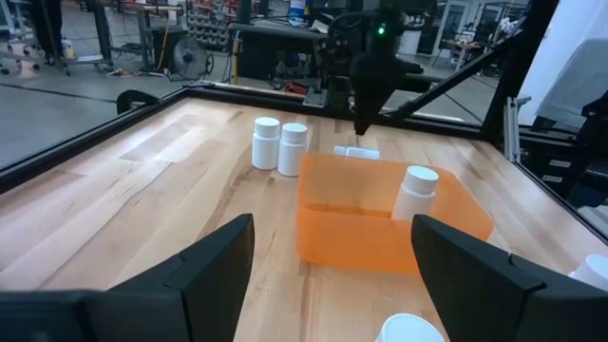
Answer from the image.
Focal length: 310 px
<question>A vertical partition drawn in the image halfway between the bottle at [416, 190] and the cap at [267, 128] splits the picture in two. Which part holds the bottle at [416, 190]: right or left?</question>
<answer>Right.</answer>
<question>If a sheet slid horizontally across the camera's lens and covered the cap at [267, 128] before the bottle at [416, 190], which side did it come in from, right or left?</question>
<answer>Left.</answer>
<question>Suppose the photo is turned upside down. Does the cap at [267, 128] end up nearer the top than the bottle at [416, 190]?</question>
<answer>No.</answer>
